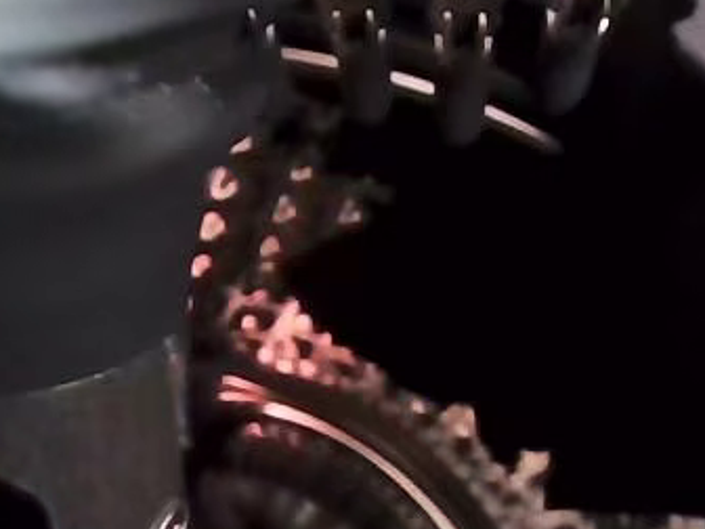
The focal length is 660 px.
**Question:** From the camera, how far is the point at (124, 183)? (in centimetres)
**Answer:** 5.9 centimetres, roughly.

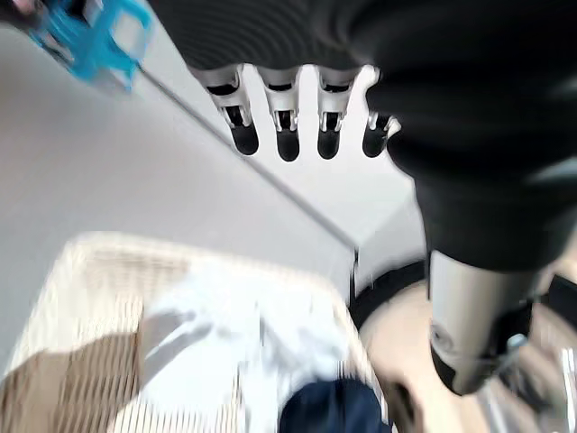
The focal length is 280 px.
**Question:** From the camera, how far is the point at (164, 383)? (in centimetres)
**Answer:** 24.8 centimetres, roughly.

